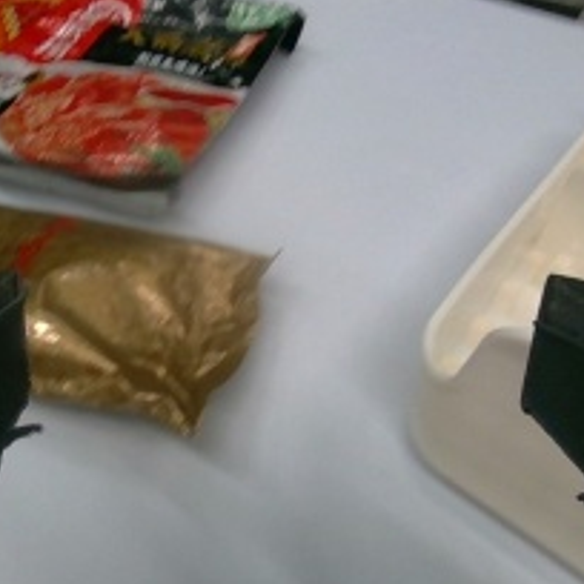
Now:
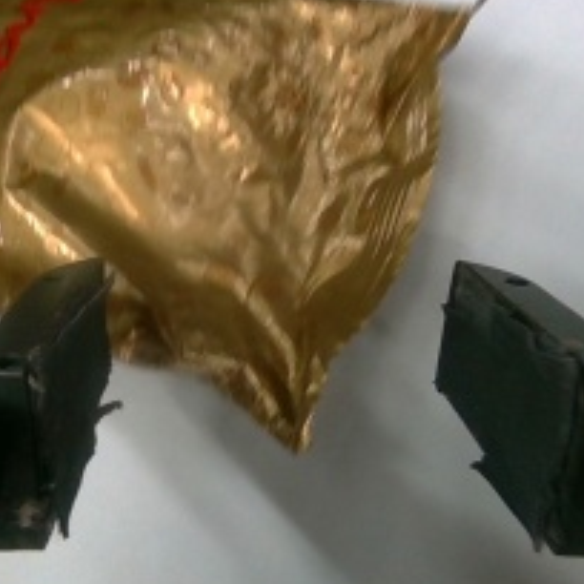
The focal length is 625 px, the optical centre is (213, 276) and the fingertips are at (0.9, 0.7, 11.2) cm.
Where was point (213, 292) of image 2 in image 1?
[148, 372]
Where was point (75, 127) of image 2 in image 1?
[77, 287]
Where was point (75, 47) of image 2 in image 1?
[77, 250]
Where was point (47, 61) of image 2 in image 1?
[61, 255]
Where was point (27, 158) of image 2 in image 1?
[50, 299]
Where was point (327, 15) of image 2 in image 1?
[208, 253]
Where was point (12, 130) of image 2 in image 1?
[42, 284]
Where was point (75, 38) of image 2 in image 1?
[77, 247]
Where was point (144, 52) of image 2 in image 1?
[116, 257]
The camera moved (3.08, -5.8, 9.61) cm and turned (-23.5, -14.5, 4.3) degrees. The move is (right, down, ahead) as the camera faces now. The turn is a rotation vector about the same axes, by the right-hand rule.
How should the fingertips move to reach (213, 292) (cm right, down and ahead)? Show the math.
In image 1: (148, 372)
Lens distortion: small
Without the rotation = (148, 372) rotated by (23.5, 14.5, -4.3) degrees = (307, 108)
Parallax in y = 108 - 292 = -184 px
Pixels from centre = 108 - 276 = -168 px
Depth = (focal length * move down - pixels from centre * move ahead) / parallax = (625 * (-5.8) - (-168) * 9.61) / (-184) = (-3625 - (-1614.48)) / (-184) = -2010.52 / (-184) = 10.9 cm
Right of the camera = (x - centre x) * depth / focal length = (213 - 213) * 10.9 / 625 = 0.0 cm
Down from the camera = (y - centre y) * depth / focal length = (292 - 276) * 10.9 / 625 = 0.3 cm
Offset = (right, down, depth) - fingertips = (0.0, 0.3, 10.9) - (0.9, 0.7, 11.2) = (-0.9, -0.4, -0.3) cm
Between the fingers? yes
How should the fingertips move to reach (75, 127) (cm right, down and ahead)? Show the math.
In image 1: (77, 287)
Lens distortion: small
Without the rotation = (77, 287) rotated by (23.5, 14.5, -4.3) degrees = (226, 24)
Parallax in x = 226 - 75 = 151 px
Pixels from centre = 226 - 213 = 13 px
Depth = (focal length * move right - pixels from centre * move ahead) / parallax = (625 * 3.08 - 13 * 9.61) / 151 = (1925 - 124.93) / 151 = 1800.07 / 151 = 11.9 cm
Right of the camera = (x - centre x) * depth / focal length = (75 - 213) * 11.9 / 625 = -2.6 cm
Down from the camera = (y - centre y) * depth / focal length = (127 - 276) * 11.9 / 625 = -2.8 cm
Offset = (right, down, depth) - fingertips = (-2.6, -2.8, 11.9) - (0.9, 0.7, 11.2) = (-3.5, -3.5, 0.7) cm
Between the fingers? no
